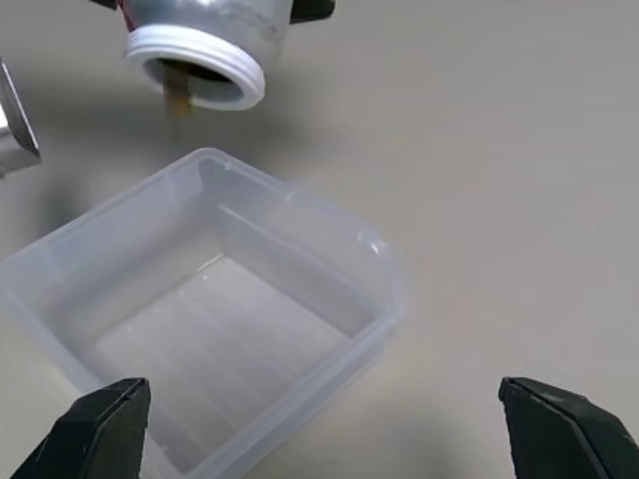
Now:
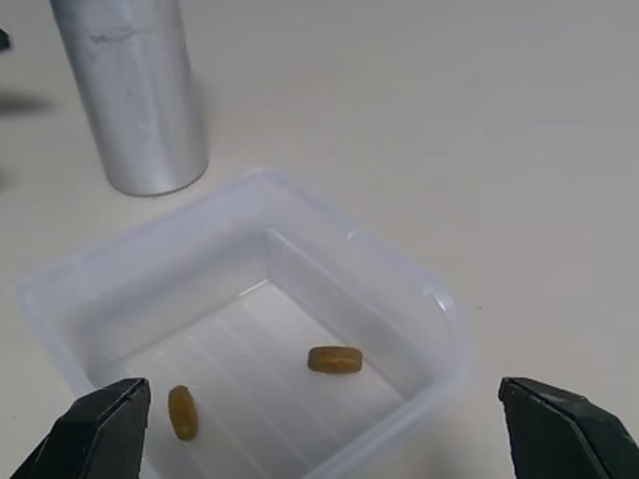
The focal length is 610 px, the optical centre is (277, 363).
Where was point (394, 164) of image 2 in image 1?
[334, 138]
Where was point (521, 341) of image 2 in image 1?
[453, 280]
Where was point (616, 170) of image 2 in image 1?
[536, 121]
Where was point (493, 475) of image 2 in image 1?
[432, 396]
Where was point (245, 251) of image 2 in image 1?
[199, 229]
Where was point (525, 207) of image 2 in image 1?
[454, 163]
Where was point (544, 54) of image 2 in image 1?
[469, 23]
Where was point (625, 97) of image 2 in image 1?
[544, 55]
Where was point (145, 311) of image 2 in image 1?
[112, 292]
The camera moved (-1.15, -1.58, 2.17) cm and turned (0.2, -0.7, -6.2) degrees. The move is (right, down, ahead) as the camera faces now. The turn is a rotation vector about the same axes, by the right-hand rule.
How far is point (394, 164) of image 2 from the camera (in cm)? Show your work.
Same point in image 1: (334, 138)
Lens distortion: small
Without the rotation = (334, 138) rotated by (-0.2, 0.7, 6.2) degrees = (365, 148)
Disparity in x = 365 - 394 = -29 px
Pixels from centre = 365 - 277 = 88 px
Depth = (focal length * move right - pixels from centre * move ahead) / disparity = (610 * (-1.15) - 88 * 2.17) / (-29) = (-701.5 - 190.96) / (-29) = -892.46 / (-29) = 30.8 cm
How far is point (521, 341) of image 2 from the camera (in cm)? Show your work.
Same point in image 1: (453, 280)
Lens distortion: small
Without the rotation = (453, 280) rotated by (-0.2, 0.7, 6.2) degrees = (469, 302)
Disparity in x = 469 - 521 = -52 px
Pixels from centre = 469 - 277 = 192 px
Depth = (focal length * move right - pixels from centre * move ahead) / disparity = (610 * (-1.15) - 192 * 2.17) / (-52) = (-701.5 - 416.64) / (-52) = -1118.14 / (-52) = 21.5 cm
